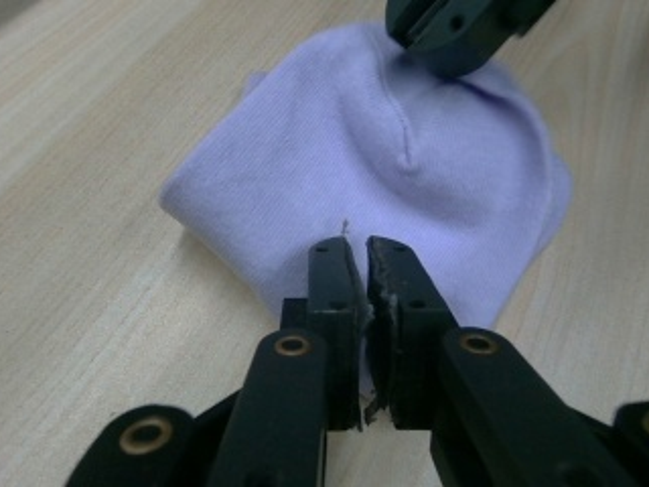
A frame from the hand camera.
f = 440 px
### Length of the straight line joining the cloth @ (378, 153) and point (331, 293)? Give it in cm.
4

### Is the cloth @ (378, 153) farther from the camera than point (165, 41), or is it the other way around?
point (165, 41)

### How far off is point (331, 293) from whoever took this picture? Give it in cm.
8

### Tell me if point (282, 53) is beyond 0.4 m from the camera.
nope

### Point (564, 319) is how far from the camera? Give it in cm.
13

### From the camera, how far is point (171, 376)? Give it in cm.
11

